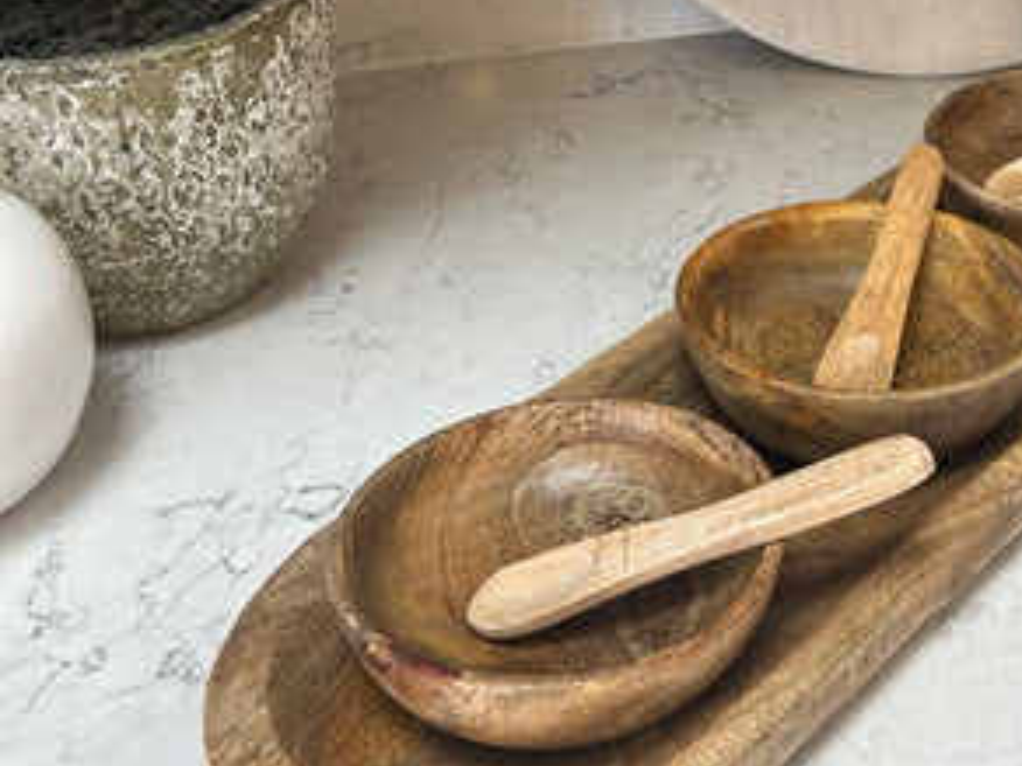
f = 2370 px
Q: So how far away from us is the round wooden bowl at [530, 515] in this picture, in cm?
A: It's about 64.4 cm away.
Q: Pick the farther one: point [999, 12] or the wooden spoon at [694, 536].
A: That would be point [999, 12].
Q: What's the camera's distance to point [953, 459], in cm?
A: That's 68.7 cm.
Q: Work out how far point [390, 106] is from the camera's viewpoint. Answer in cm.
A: It's 91.2 cm away.
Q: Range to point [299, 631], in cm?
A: That's 61.9 cm.
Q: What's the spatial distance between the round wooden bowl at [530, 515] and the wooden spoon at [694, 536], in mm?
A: Roughly 59 mm in a straight line.
